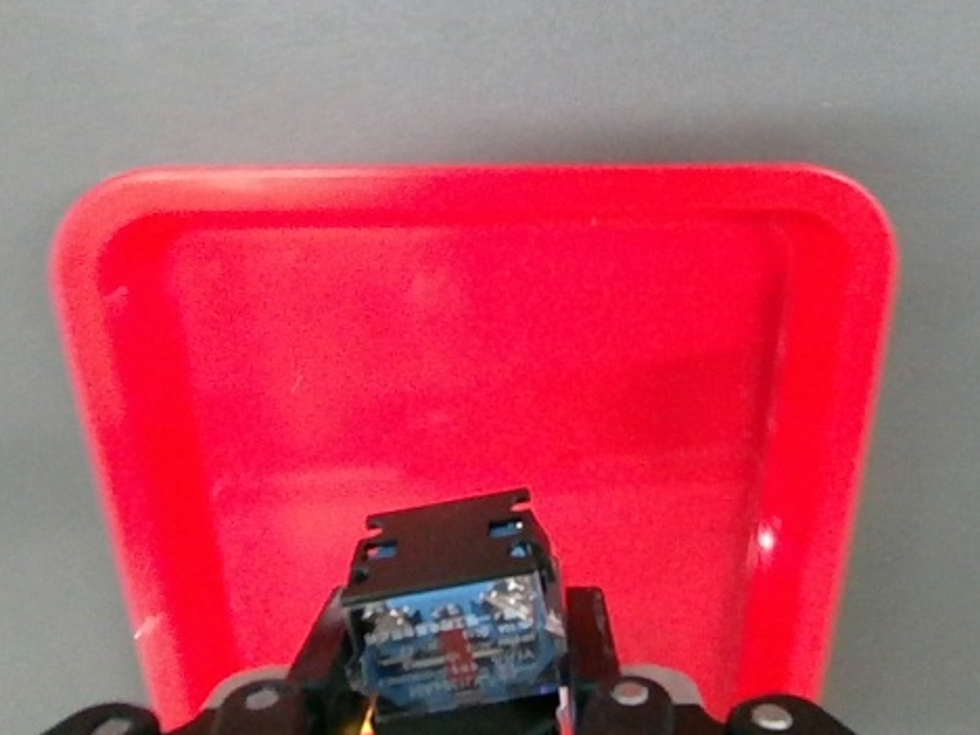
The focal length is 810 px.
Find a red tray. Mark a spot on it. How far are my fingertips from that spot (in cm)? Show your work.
Where the fingertips would meet: at (469, 667), depth ≈ 16.4 cm
Red tray: at (312, 351), depth ≈ 28.4 cm
Ahead = object depth − fingertip depth = 28.4 − 16.4 = 12.0 cm
Right of the fingertips ≈ -6.3 cm
Down from the fingertips ≈ -6.6 cm
Straight-line distance = √(ahead² + right² + down²) = √(12.0² + (-6.3)² + (-6.6)²) = 15.1 cm
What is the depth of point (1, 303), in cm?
27.6
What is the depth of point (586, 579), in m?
0.329
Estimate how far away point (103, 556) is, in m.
0.317
